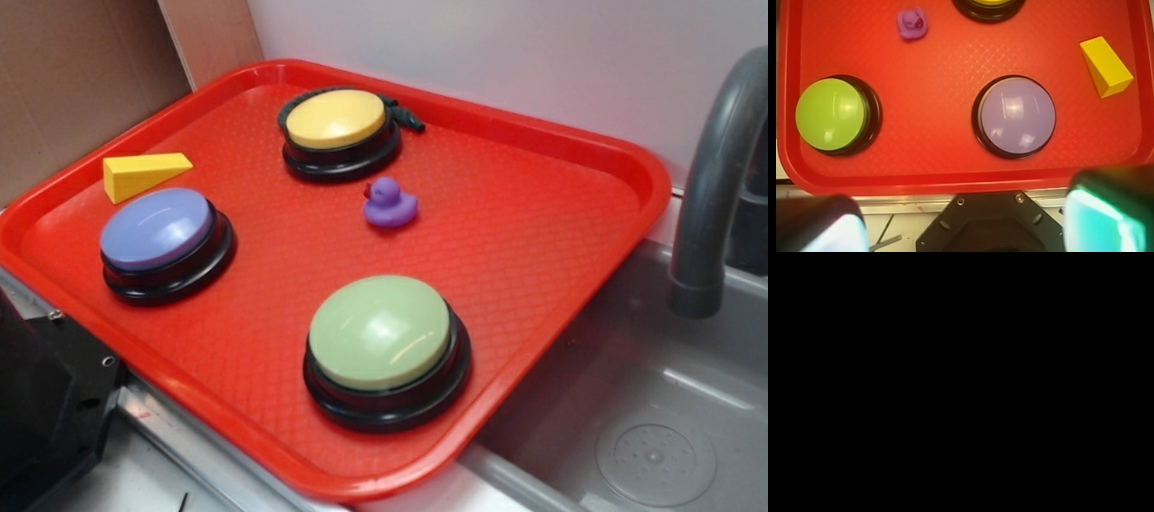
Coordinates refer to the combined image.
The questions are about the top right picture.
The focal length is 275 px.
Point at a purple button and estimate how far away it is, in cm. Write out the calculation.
Location: (1015, 115)
Edge pixels: (1016, 75), (1016, 158)
Size in pixels = 158 - 75 = 83 px
Real size ≈ 8.3 cm
Depth = focal length * real size / size in pixels = 275 * 8.3 / 83 = 27.5 cm
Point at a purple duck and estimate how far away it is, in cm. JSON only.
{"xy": [912, 24], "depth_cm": 29.4}
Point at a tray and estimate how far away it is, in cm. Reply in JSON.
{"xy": [966, 172], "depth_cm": 29.4}
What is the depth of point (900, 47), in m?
0.305
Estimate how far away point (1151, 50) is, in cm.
29.4
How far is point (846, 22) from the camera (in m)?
0.306
